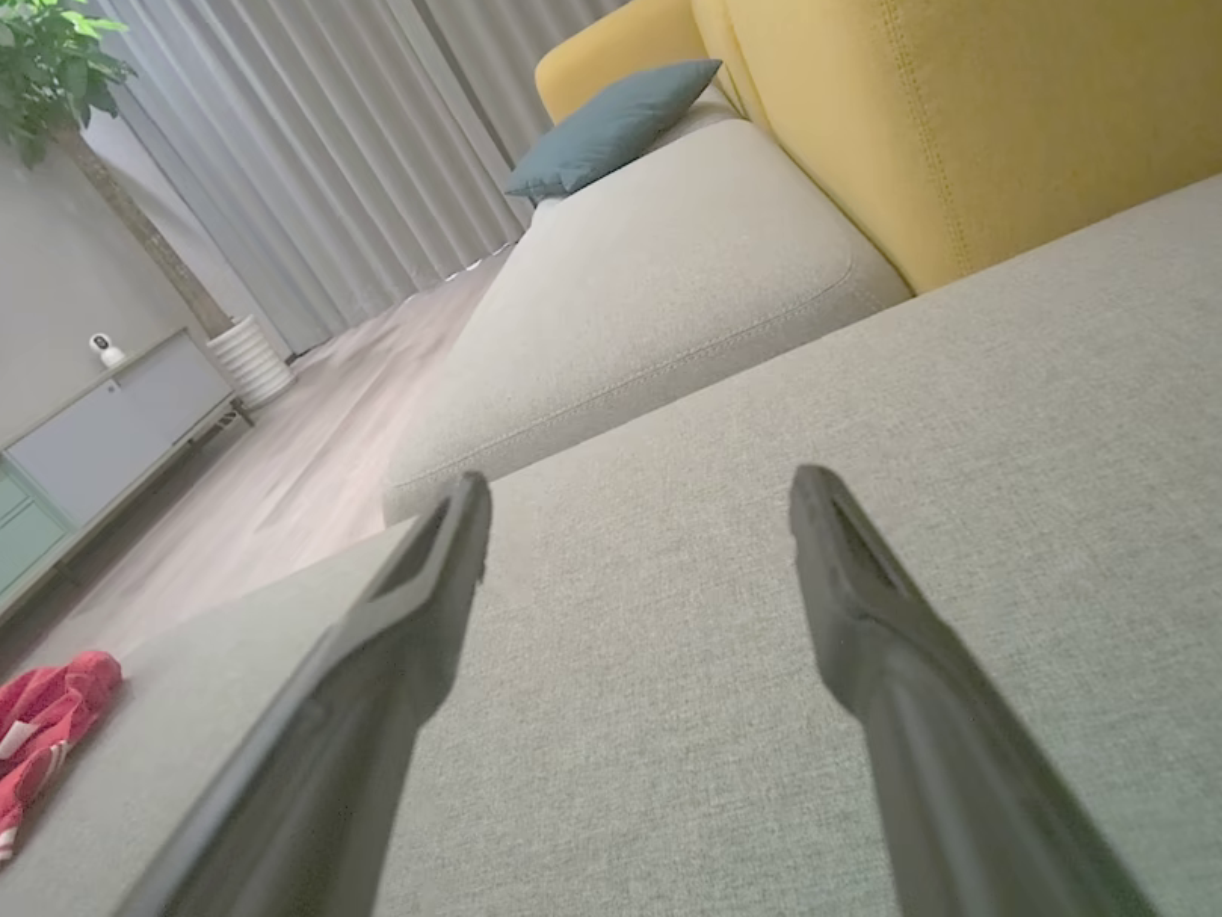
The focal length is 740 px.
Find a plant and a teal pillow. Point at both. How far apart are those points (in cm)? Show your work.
Plant: pixel (20, 76), depth: about 282.9 cm
Teal pillow: pixel (598, 141), depth: about 167.0 cm
Gap in the image plane: about 244.3 cm
Depth gap = 282.9 - 167.0 = 115.9 cm
Straight-line distance = sqrt(gap in the image plane^2 + depth gap^2) = sqrt(244.3^2 + 115.9^2) = 270.4 cm
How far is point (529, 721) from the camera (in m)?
0.293
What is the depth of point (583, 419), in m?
0.684
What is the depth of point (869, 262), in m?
0.671
